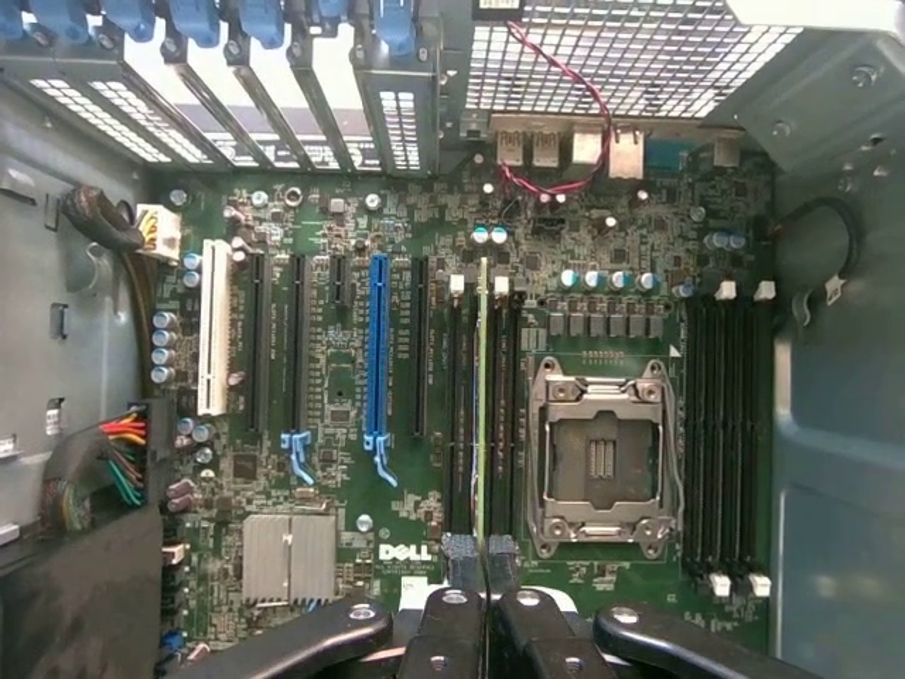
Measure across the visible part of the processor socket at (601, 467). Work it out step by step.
Actual size ≈ 8.3 cm
Edges: (601, 540), (603, 377)
Apparent size = √((603 − 601)² + (540 − 377)²) = 163 px
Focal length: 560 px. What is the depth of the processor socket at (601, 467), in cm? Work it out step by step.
Depth = focal length × actual size ÷ apparent size = 560 × 8.3 ÷ 163 = 28.5 cm
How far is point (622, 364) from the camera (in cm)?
28.9
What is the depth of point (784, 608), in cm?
27.9
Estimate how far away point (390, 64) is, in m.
0.180
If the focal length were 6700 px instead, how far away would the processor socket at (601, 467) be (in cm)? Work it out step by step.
Depth = focal length × actual size ÷ apparent size = 6700 × 8.3 ÷ 163 = 341.2 cm
